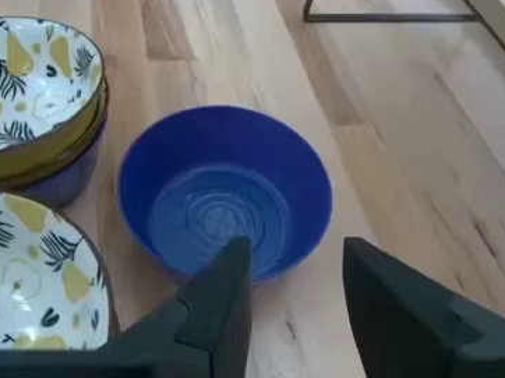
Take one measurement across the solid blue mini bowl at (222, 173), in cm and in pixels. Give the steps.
True size ≈ 12.2 cm
Opposite edges: (118, 183), (331, 200)
Apparent size = √((331 − 118)² + (200 − 183)²) = 214 px
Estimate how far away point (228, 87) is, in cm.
37.0
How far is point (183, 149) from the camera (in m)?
0.294
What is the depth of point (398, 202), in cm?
32.4
